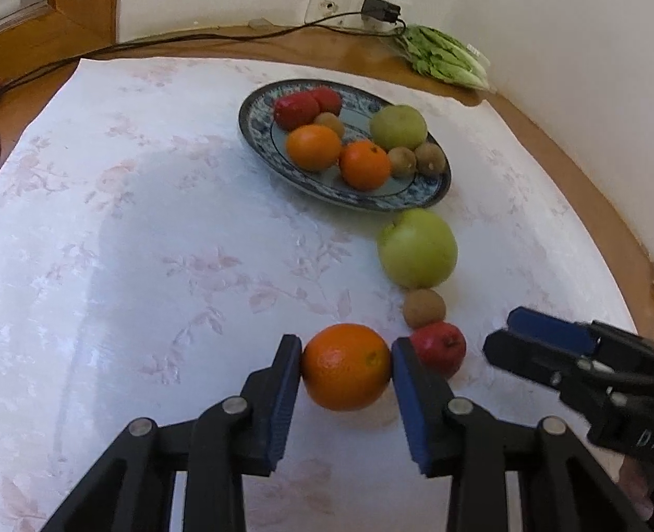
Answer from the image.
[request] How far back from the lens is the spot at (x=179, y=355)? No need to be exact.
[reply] about 13 cm
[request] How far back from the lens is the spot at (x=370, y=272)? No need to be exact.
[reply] about 19 cm
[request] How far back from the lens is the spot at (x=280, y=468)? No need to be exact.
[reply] about 12 cm
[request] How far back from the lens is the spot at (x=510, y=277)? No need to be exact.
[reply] about 23 cm
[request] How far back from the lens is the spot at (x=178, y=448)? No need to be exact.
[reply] about 7 cm
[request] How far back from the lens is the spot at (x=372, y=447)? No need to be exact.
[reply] about 13 cm
